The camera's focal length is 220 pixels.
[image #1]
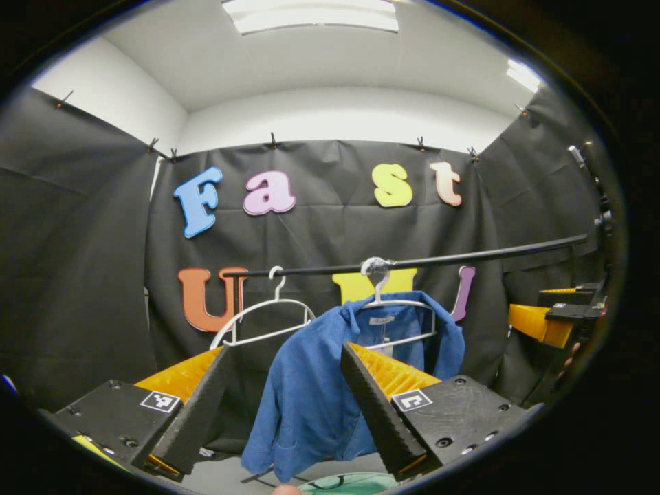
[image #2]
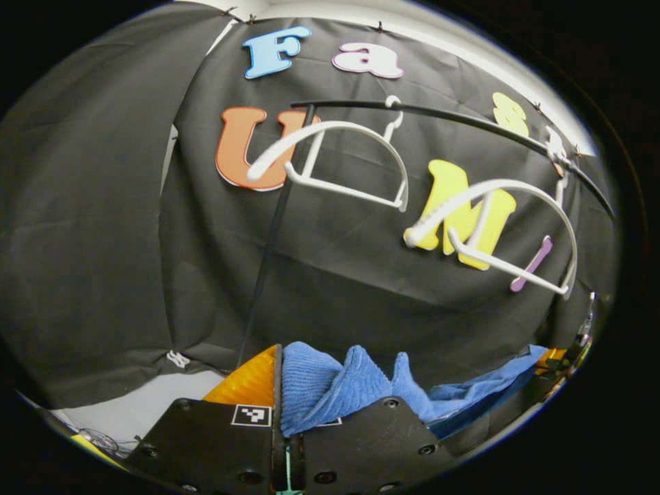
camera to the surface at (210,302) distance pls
That's 668 millimetres.
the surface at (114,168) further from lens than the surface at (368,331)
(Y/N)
N
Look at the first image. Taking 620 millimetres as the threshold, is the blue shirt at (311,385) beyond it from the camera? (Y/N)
N
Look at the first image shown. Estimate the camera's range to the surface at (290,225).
Around 810 millimetres.
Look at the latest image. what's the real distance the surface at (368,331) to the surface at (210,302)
Estimated: 559 millimetres.
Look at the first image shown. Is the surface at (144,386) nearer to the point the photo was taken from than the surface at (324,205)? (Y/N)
Y
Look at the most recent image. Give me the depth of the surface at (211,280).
The surface at (211,280) sits about 635 millimetres away.
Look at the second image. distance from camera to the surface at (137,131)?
Close to 342 millimetres.
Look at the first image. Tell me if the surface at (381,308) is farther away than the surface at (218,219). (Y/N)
N
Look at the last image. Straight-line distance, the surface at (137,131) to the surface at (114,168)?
Looks like 140 millimetres.
